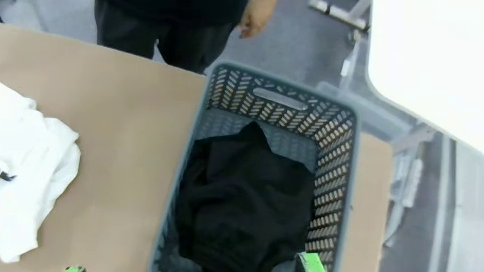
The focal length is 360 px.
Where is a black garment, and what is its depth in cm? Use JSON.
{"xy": [190, 47], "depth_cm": 87.9}
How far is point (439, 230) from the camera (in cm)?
155.5
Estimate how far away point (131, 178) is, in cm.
53.5
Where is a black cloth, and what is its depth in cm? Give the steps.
Position in the image: (245, 197)
Endpoints: (179, 189), (310, 220)
Size in the image = sqrt((310 - 179)^2 + (220 - 189)^2) = 135 px
Physical size: about 16.4 cm
Depth = focal length * physical size / size in the image = 360 * 16.4 / 135 = 43.7 cm
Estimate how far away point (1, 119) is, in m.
0.479
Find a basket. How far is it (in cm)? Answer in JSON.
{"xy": [310, 127], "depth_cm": 55.7}
